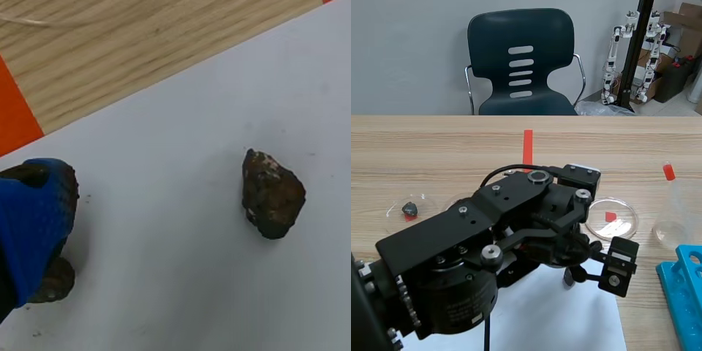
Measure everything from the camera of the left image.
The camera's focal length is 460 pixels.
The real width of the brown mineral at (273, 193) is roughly 1.9cm.
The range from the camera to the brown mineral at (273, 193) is 13.4cm.
